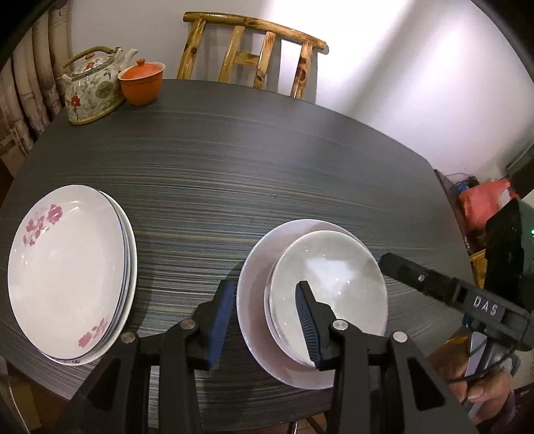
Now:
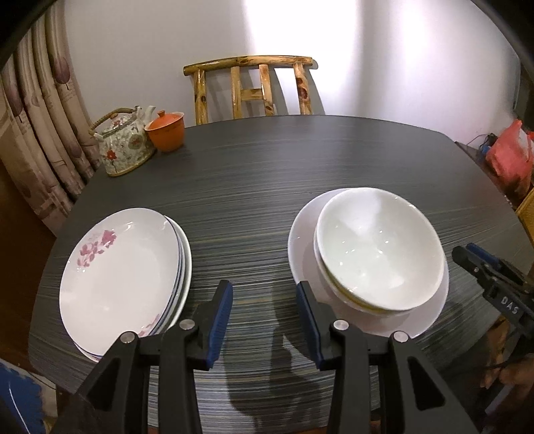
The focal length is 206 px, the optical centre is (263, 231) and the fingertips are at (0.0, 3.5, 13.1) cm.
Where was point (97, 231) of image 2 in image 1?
[44, 205]
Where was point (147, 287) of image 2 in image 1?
[93, 280]
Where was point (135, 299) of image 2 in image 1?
[81, 292]
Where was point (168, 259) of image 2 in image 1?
[112, 252]
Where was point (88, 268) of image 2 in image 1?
[34, 246]
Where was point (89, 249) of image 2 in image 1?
[35, 225]
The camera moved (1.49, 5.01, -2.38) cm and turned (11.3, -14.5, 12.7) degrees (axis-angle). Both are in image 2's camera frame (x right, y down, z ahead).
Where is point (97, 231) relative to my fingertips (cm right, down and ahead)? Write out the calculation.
Same point in image 1: (44, 205)
Lens distortion: too large to triangulate
Estimated depth ≈ 19.9 cm
Right of the camera ≈ -21.1 cm
Down from the camera ≈ 0.1 cm
From the fingertips = (right, down, depth) - fingertips = (-21.1, 0.1, 19.9) - (0.0, 3.5, 13.1) = (-21.1, -3.4, 6.8) cm
Between the fingers? no
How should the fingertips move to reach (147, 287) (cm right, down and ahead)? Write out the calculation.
Same point in image 1: (93, 280)
Lens distortion: too large to triangulate
Estimated depth ≈ 18.9 cm
Right of the camera ≈ -12.4 cm
Down from the camera ≈ 6.0 cm
From the fingertips = (right, down, depth) - fingertips = (-12.4, 6.0, 18.9) - (0.0, 3.5, 13.1) = (-12.4, 2.5, 5.8) cm
Between the fingers? no
